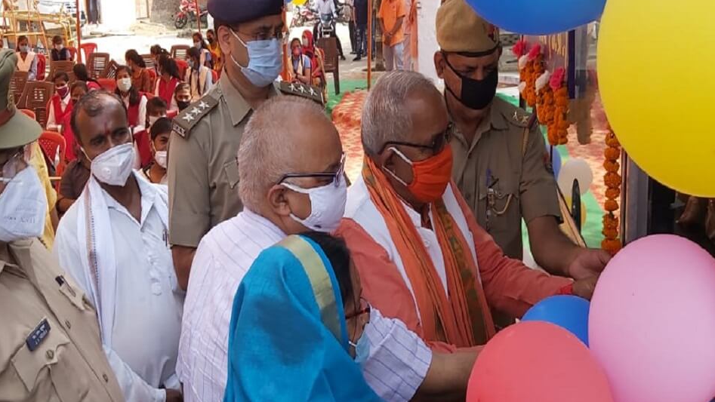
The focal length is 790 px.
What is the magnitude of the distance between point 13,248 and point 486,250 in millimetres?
1414

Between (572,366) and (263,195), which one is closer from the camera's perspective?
(572,366)

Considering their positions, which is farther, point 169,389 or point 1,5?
point 1,5

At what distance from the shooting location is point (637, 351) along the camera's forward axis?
1.48 meters

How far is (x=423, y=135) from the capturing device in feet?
7.07

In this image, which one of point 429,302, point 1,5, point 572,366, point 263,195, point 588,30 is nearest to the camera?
point 572,366

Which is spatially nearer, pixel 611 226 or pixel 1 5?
pixel 611 226

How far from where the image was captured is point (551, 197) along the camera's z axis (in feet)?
9.64

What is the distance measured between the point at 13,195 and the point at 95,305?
79cm

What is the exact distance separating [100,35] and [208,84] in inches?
829

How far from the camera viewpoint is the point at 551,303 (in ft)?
5.86

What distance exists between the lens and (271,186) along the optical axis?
1.76m

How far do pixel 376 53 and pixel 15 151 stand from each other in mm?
19229

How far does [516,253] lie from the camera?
10.4ft

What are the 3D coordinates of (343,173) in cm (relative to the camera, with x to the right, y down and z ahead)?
(-3, -7, 201)

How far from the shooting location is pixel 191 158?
2.83 meters

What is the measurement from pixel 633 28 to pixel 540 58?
2334 mm

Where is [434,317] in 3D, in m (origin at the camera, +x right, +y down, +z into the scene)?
(0.21, 0.32, 2.15)

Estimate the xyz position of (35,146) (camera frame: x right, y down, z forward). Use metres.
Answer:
(-1.42, -0.24, 3.51)

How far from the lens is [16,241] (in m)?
1.99

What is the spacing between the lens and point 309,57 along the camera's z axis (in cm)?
1315

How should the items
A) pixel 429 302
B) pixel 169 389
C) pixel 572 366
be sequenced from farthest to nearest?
1. pixel 169 389
2. pixel 429 302
3. pixel 572 366

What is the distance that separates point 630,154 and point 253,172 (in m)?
0.84
